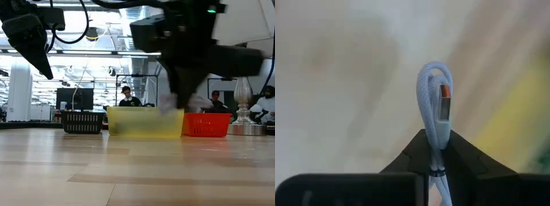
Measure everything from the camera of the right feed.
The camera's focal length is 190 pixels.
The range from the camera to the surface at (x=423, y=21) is 13.3 centimetres.
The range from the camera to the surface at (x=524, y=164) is 33.4 centimetres.
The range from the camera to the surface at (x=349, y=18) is 11.3 centimetres.
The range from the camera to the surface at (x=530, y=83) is 22.6 centimetres.
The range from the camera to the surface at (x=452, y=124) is 19.8 centimetres.
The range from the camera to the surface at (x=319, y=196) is 3.7 centimetres.
